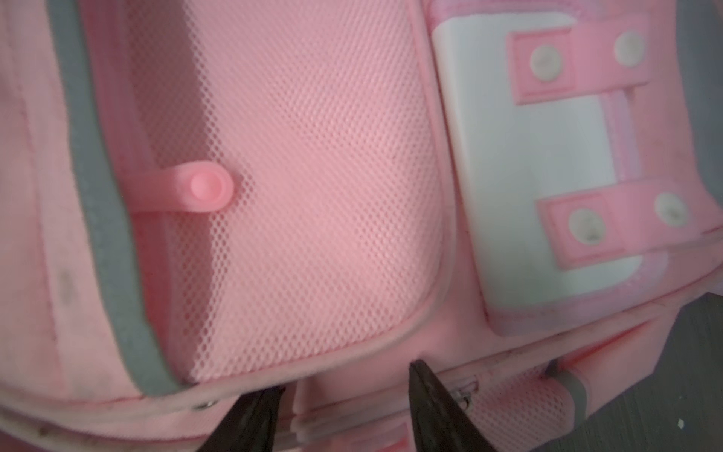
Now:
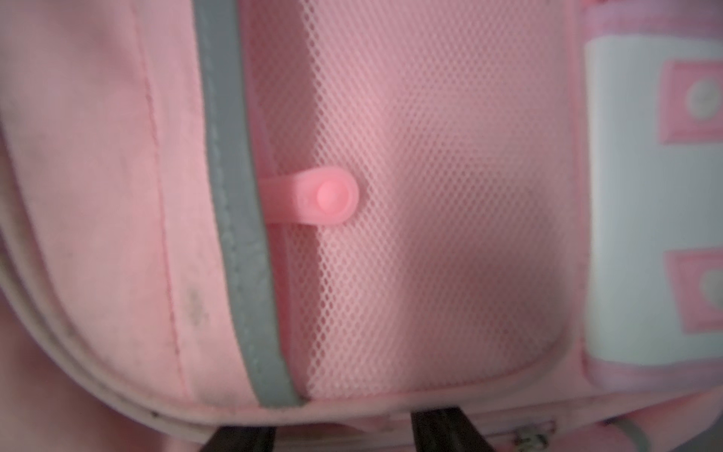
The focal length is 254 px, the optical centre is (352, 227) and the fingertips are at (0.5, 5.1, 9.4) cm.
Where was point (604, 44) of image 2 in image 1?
[450, 25]
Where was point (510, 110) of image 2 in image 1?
[366, 90]
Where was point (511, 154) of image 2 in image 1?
[371, 128]
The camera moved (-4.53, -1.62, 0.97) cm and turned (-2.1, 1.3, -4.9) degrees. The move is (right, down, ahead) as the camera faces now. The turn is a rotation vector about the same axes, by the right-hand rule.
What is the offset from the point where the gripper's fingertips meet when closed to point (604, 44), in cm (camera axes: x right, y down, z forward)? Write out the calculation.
Match in image 1: (450, 25)
Lens distortion: small
Without the rotation = (450, 25) rotated by (2.1, -1.3, 4.9) degrees = (464, 21)
Shift in x = 464 − 604 = -140 px
Pixels from centre = 464 − 352 = 112 px
Depth = (focal length × move right − pixels from centre × move ahead) ÷ shift = (254 × (-4.53) − 112 × 0.97) ÷ (-140) = (-1150.62 − 108.64) ÷ (-140) = -1259.26 ÷ (-140) = 9.0 cm
Right of the camera ≈ 9.0 cm
Down from the camera ≈ -6.1 cm
Offset = (right, down, depth) − fingertips = (9.0, -6.1, 9.0) − (0.5, 5.1, 9.4) = (8.5, -11.2, -0.4) cm
Would closing now pinch that exact spot? no
